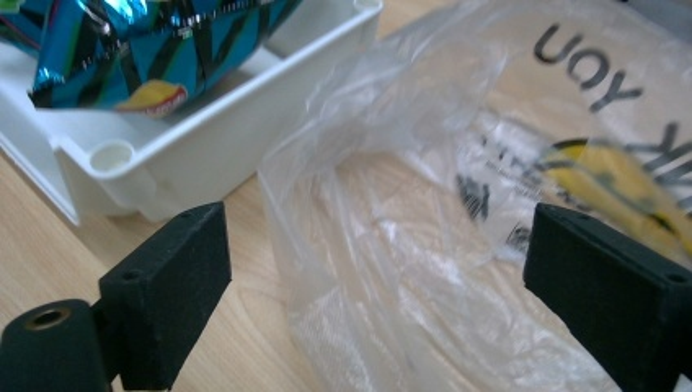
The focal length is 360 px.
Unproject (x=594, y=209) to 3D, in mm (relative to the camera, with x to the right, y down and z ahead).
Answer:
(165, 9, 233)

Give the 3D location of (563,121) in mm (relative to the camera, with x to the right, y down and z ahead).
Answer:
(161, -55, 260)

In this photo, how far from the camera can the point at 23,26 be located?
0.767 ft

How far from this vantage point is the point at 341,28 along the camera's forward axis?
20.4cm

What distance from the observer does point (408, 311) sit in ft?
0.637

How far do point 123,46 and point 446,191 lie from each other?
204 millimetres

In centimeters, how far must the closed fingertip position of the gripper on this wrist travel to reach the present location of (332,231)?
10.1

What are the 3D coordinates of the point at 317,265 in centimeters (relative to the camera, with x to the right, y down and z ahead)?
(-1.4, 3.5, 17.6)

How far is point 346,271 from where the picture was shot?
19.9cm

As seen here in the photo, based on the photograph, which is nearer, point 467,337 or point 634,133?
point 467,337

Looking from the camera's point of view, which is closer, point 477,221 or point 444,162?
point 477,221

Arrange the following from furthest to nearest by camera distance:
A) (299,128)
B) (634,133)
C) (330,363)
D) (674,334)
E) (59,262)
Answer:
(634,133) > (59,262) > (299,128) > (330,363) > (674,334)

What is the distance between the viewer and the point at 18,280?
0.187m

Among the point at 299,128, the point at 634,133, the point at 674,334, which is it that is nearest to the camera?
the point at 674,334

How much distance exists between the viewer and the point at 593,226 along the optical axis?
8.0 centimetres

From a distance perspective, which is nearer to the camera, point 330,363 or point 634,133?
point 330,363

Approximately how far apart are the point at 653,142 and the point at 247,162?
0.250 metres

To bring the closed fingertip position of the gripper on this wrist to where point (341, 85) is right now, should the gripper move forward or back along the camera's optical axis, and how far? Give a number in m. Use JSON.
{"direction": "forward", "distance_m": 0.062}

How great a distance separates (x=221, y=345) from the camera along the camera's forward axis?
179 millimetres

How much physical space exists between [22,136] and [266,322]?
8.03 inches

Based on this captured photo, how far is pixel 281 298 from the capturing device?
0.195 meters

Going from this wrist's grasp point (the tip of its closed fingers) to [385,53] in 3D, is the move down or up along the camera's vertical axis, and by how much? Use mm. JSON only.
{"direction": "up", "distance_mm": 80}

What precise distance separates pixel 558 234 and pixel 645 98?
204mm

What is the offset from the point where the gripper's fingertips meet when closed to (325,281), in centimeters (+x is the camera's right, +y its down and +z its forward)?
(-1.7, 3.1, 4.2)

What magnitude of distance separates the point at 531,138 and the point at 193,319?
0.271m

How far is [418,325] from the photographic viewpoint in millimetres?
190

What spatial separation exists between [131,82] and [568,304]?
212 millimetres
